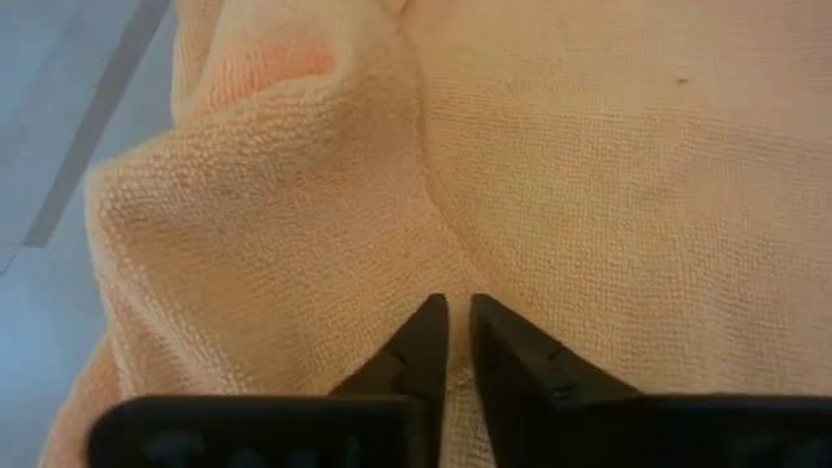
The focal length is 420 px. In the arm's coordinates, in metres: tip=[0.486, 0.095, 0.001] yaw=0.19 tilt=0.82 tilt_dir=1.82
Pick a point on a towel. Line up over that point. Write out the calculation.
Towel: pixel (555, 155)
Going straight down, the gripper lands at: (457, 320)
Offset right in the image ≈ 0.035 m
Offset up in the image ≈ 0.053 m
Image right, in the arm's axes = (cos(yaw), sin(yaw)) = (cos(0.19), sin(0.19)) = (0.982, 0.189)
Image up, in the arm's axes = (-sin(yaw), cos(yaw)) = (-0.189, 0.982)
Move = offset right × image right + offset up × image up = 0.035 × (0.982, 0.189) + 0.053 × (-0.189, 0.982) = (0.024, 0.059) m
Goal = tip + move = (0.486, 0.095) + (0.024, 0.059) = (0.510, 0.154) m
Distance to move = √(0.024² + 0.059²) = 0.064 m
Lined up before the move (within 0.02 m)? 0.064 ≥ 0.02, so no
